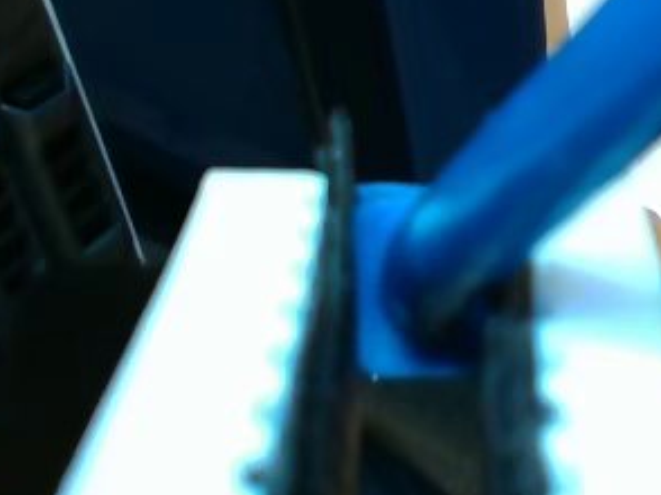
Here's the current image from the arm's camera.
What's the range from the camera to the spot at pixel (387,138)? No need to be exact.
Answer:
0.58 meters
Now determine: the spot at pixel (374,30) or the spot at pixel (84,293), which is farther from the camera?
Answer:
the spot at pixel (374,30)
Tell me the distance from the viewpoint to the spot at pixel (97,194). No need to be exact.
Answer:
0.45 meters
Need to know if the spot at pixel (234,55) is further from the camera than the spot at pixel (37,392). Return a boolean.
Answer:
true
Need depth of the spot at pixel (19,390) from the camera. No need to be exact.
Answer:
0.08 meters
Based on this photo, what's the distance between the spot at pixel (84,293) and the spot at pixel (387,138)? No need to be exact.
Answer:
0.49 meters
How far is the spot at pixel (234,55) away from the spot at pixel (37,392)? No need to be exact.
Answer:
0.51 meters
